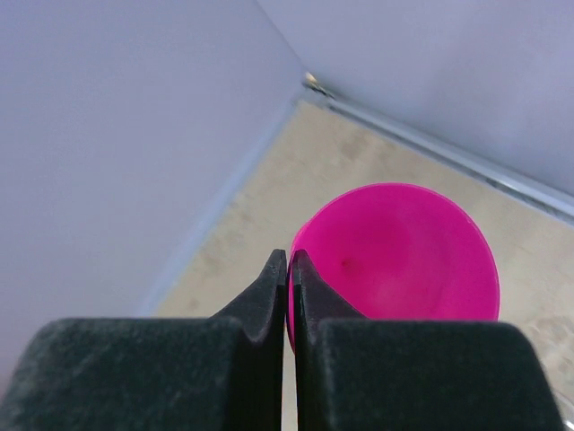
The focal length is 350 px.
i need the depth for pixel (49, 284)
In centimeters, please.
Maybe 53.9 centimeters.
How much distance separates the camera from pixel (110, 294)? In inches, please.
Approximately 24.3 inches.
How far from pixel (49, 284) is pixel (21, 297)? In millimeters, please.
roughly 39 millimeters
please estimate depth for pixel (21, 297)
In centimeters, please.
The depth is 52.2 centimeters.
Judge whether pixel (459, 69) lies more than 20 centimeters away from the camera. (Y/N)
Y
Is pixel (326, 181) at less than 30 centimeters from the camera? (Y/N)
N
